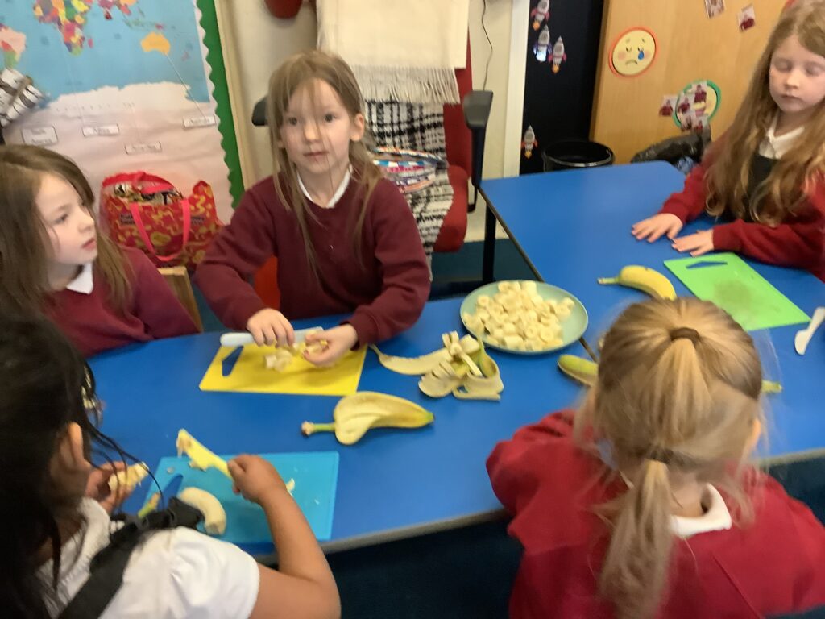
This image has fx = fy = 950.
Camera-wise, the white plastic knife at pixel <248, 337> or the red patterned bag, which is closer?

the white plastic knife

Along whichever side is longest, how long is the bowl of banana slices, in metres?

roughly 0.22 m

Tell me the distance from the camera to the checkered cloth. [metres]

roughly 2.62 m

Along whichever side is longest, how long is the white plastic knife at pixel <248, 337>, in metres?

roughly 0.17 m

